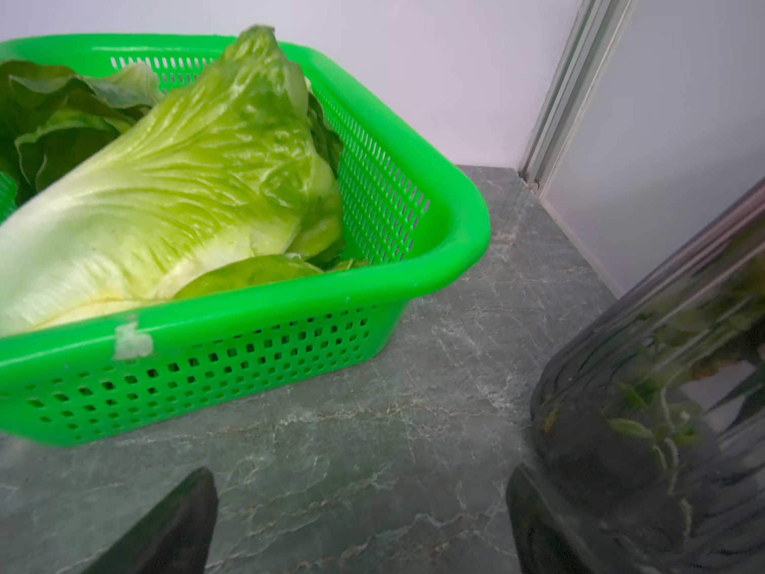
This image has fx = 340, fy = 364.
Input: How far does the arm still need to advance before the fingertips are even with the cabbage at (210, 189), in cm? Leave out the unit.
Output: 8.7
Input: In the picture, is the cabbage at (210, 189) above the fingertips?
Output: yes
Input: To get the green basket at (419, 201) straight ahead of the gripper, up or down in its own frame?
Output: up
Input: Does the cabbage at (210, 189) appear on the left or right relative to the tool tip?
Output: left
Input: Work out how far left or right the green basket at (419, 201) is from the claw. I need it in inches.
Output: 1.3 right
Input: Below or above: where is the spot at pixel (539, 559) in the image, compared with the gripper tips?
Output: below
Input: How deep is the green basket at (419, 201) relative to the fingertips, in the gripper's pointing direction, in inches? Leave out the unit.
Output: 5.2
